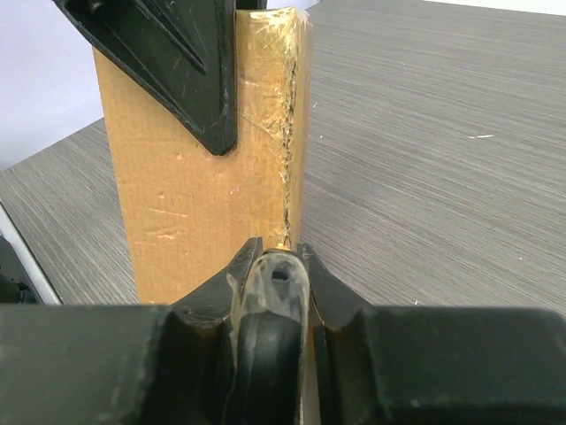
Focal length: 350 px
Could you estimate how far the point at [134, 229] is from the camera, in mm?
Roughly 185 mm
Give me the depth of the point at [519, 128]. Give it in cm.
Roughly 34.2 cm
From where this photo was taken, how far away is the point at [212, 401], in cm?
Roughly 5.9 cm
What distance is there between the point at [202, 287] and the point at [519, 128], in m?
Roughly 0.372 m
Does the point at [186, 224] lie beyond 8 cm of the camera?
Yes
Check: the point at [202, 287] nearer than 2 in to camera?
No
